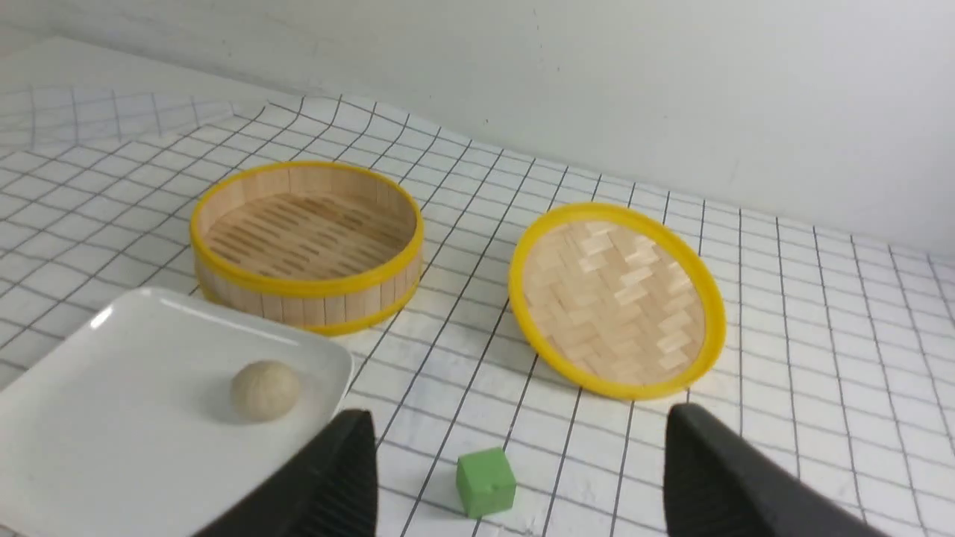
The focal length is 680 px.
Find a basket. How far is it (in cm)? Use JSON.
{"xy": [307, 230], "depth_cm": 71.6}
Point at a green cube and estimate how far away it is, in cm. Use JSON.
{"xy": [486, 476], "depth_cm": 49.1}
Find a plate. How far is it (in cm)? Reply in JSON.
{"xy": [134, 457], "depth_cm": 50.5}
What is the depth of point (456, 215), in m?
0.82
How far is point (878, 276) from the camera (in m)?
0.81
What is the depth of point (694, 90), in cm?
83.5
